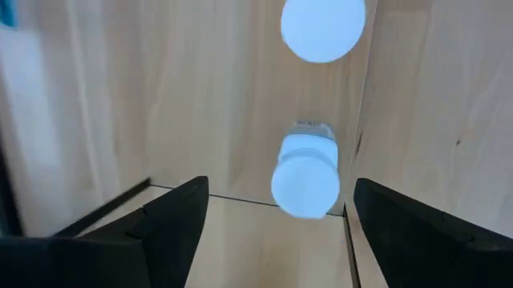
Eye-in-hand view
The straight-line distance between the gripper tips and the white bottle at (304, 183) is 0.043 metres.
